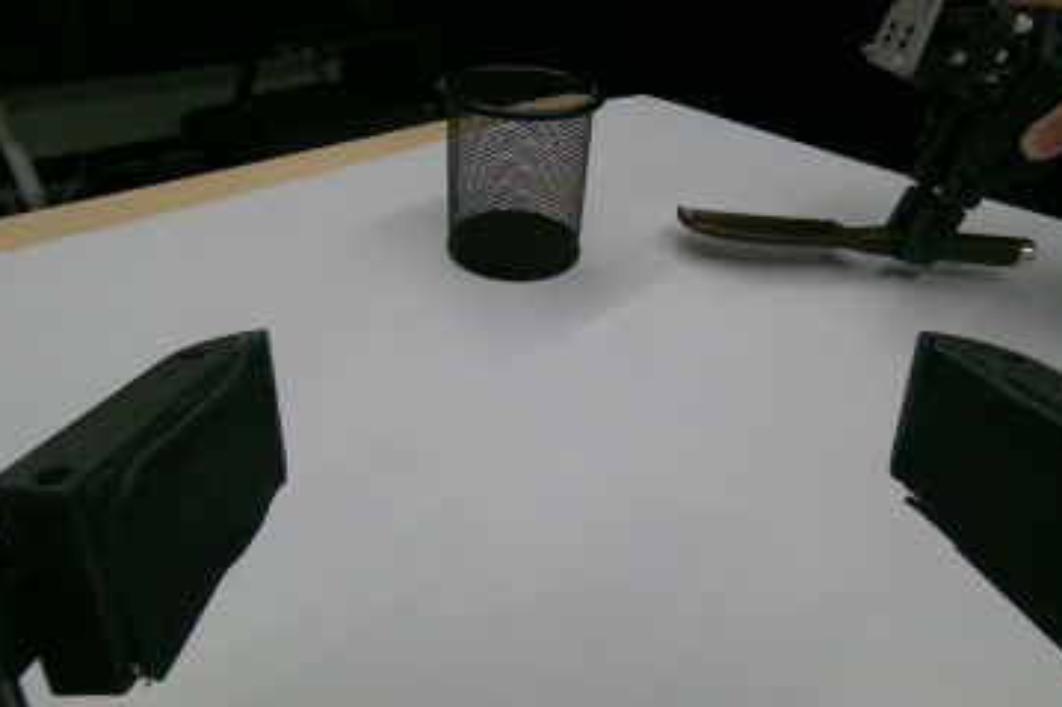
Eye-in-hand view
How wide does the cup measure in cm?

approximately 7.6 cm

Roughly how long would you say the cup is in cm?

approximately 12.7 cm

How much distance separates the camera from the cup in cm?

approximately 33.4 cm

